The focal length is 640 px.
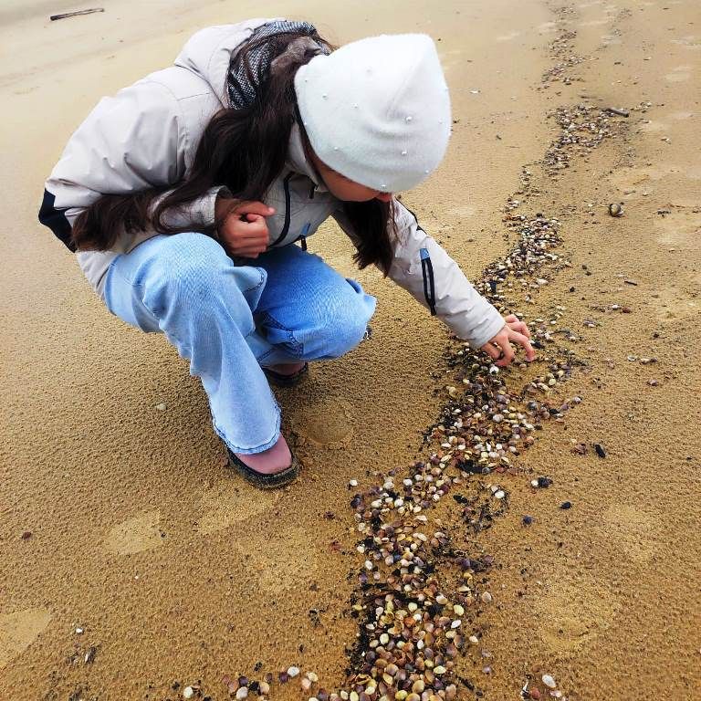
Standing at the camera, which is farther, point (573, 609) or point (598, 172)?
point (598, 172)

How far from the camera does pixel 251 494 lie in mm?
1916

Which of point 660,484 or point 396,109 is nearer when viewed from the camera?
point 396,109

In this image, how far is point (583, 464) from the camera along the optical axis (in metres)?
1.88

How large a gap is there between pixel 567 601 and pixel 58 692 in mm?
1224

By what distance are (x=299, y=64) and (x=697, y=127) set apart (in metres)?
3.08

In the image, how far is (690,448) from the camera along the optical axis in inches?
74.0

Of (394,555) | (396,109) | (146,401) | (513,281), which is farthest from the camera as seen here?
(513,281)

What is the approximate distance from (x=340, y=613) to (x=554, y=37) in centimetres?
559

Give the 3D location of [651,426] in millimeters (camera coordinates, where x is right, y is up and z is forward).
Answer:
(927, -235, 1963)

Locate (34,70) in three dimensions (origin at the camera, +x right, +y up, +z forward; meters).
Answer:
(-3.58, 3.16, 7.20)

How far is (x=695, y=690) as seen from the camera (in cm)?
138

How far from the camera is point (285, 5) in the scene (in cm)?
874

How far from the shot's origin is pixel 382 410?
2170 millimetres

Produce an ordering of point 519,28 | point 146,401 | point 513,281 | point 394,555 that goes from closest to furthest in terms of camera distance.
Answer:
1. point 394,555
2. point 146,401
3. point 513,281
4. point 519,28

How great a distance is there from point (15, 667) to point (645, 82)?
188 inches

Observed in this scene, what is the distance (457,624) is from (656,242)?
199cm

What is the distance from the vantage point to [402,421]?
212 cm

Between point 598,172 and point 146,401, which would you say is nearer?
point 146,401

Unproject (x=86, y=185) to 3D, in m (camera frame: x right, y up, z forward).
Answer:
(-0.65, 0.40, 1.56)

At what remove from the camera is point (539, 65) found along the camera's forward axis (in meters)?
5.06

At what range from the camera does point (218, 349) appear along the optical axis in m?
1.66

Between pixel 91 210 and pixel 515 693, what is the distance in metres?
1.50
